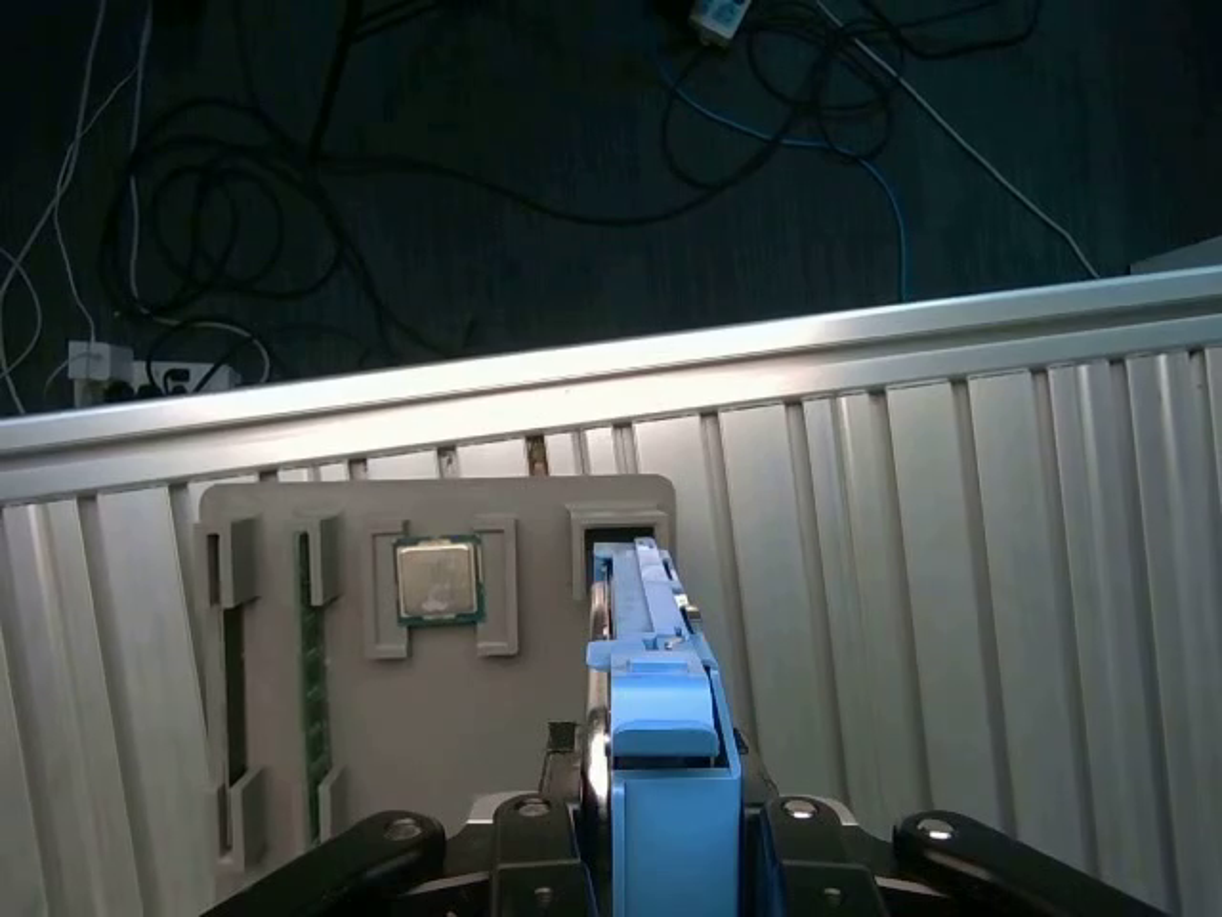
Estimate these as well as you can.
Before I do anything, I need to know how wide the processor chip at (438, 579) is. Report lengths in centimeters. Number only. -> 3.6
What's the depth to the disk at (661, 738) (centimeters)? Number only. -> 11.5
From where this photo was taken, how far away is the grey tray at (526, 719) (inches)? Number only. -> 13.2
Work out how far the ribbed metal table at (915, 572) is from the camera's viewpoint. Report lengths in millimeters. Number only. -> 354
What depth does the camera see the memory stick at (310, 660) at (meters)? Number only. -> 0.316
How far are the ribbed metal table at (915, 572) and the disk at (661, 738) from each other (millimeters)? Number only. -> 275
